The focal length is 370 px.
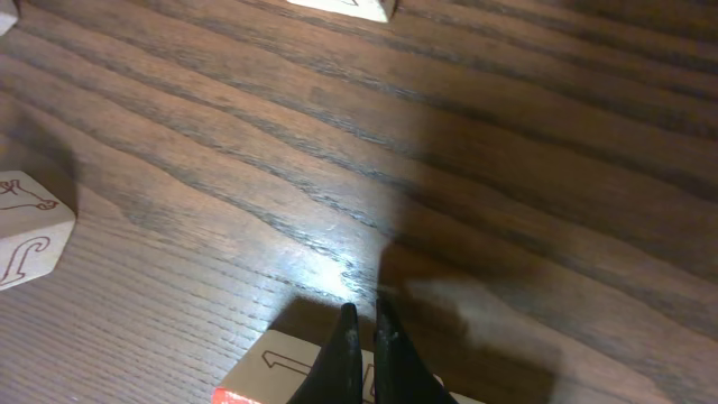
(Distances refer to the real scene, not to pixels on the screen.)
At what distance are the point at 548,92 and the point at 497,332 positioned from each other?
6.7 centimetres

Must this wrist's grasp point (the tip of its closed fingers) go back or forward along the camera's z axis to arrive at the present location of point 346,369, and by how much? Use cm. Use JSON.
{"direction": "back", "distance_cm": 3.1}

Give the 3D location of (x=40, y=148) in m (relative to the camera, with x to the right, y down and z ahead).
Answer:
(-0.114, -0.019, 0.131)

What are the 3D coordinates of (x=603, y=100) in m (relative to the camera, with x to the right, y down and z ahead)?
(0.061, -0.025, 0.090)

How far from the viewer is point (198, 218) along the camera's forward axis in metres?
0.121

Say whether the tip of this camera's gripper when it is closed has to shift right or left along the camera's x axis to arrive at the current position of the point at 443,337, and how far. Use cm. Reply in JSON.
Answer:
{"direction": "right", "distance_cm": 2.6}

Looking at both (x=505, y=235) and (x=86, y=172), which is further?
(x=86, y=172)

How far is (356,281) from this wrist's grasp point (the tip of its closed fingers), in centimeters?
2.0

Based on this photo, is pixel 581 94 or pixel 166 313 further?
pixel 166 313

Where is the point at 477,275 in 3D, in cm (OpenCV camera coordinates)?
(3.5, 2.1, 10.3)

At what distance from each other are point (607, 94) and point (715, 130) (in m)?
0.025

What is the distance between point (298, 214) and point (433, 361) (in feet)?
0.199

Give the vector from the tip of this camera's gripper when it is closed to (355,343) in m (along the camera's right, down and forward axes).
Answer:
(0.000, -0.006, -0.023)

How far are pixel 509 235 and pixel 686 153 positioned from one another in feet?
0.148

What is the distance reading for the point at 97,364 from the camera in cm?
14.2

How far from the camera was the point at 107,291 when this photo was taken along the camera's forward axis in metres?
0.134

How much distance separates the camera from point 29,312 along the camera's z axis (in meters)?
0.145

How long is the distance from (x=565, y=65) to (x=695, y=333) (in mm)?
77

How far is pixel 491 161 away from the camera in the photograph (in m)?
0.098

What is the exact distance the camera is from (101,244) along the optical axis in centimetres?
13.2

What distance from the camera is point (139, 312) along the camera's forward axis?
0.133m

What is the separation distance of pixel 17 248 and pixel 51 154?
35 millimetres

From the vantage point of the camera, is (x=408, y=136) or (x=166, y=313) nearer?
(x=408, y=136)

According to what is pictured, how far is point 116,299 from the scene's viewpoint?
0.440 feet

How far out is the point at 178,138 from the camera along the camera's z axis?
118 mm
